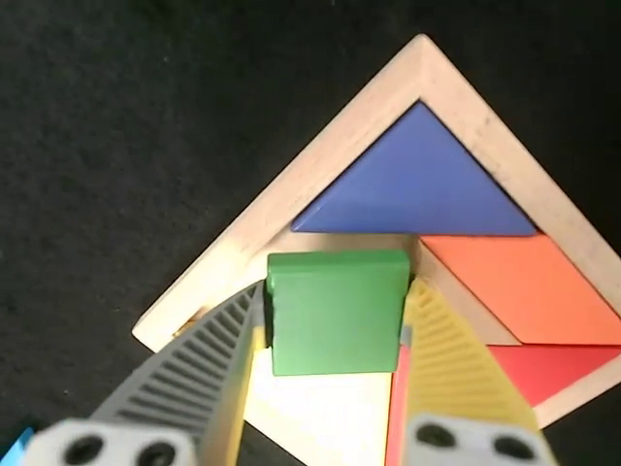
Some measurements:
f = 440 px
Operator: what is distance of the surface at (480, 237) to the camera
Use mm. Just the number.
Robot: 121
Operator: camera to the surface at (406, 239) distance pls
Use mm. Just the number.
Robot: 124
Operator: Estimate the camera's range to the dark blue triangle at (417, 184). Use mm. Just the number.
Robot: 115
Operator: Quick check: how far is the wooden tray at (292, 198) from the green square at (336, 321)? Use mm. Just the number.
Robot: 35
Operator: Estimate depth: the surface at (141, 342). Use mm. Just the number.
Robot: 145
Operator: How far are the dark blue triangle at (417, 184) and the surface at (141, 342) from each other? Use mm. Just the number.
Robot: 101
